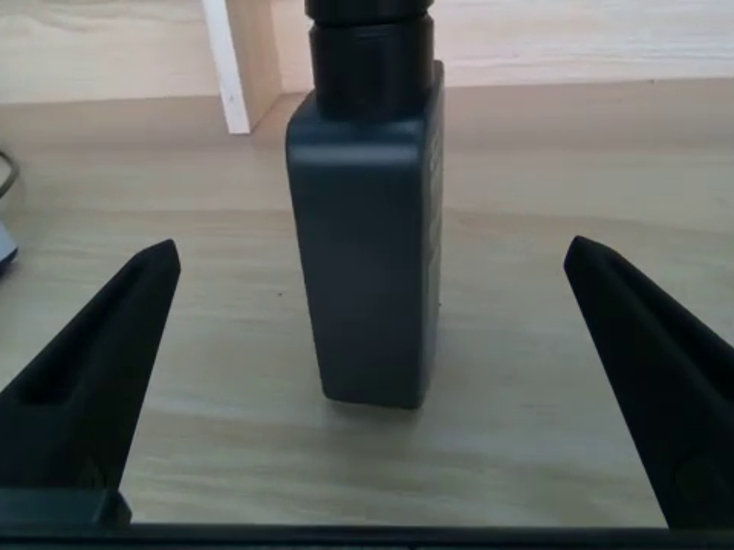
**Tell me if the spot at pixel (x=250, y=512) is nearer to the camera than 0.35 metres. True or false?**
true

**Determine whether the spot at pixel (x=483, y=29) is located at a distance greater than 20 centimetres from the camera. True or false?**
true

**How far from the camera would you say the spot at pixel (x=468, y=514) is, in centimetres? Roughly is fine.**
Looks like 15 centimetres.

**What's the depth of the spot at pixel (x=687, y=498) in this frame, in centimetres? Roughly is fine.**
8 centimetres.

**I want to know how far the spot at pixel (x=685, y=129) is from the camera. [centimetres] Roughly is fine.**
Around 35 centimetres.

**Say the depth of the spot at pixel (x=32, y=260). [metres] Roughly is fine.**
That's 0.27 metres.

